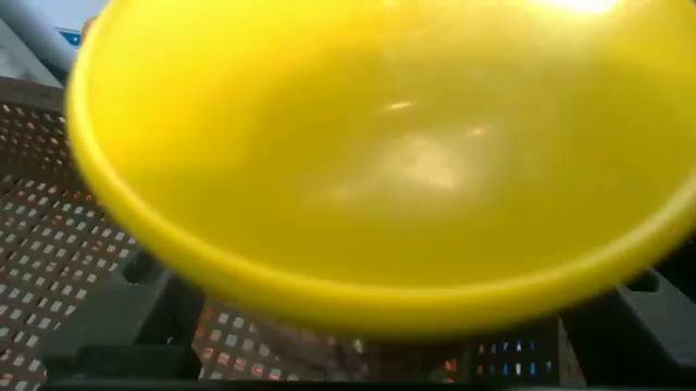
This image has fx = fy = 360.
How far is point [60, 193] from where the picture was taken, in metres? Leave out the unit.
0.284
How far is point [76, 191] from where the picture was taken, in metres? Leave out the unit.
0.282
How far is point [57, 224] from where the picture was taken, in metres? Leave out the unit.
0.270
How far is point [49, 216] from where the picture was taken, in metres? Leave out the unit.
0.273
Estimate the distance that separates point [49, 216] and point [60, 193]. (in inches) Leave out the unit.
0.8
